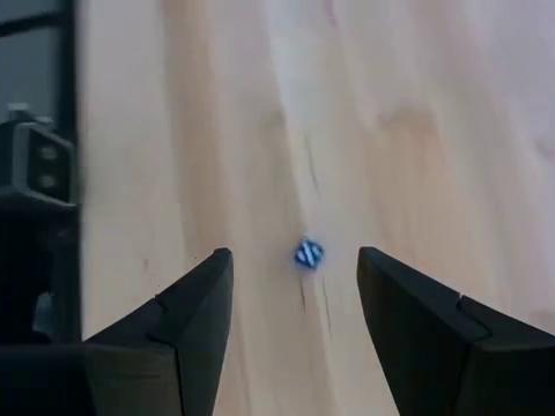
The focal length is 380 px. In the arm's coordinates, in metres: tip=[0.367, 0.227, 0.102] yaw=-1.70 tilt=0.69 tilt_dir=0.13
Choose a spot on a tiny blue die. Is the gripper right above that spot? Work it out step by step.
Tiny blue die: at (308, 254)
Spot straight below the gripper: (327, 297)
Error right in the picture ≈ -0.009 m
Error up in the picture ≈ 0.022 m
Picture right, in the arm's axes = (cos(yaw), sin(yaw)) = (cos(-1.70), sin(-1.70)) = (-0.129, -0.992)
Picture up, in the arm's axes = (-sin(yaw), cos(yaw)) = (0.992, -0.129)
Move = error right × picture right + error up × picture up = -0.009 × (-0.129, -0.992) + 0.022 × (0.992, -0.129) = (0.023, 0.006) m
New position = tip + move = (0.367, 0.227) + (0.023, 0.006) = (0.390, 0.233) m
Distance to move = √(0.023² + 0.006²) = 0.024 m
Lined up (within 0.02 m)? 0.024 ≥ 0.02, so no
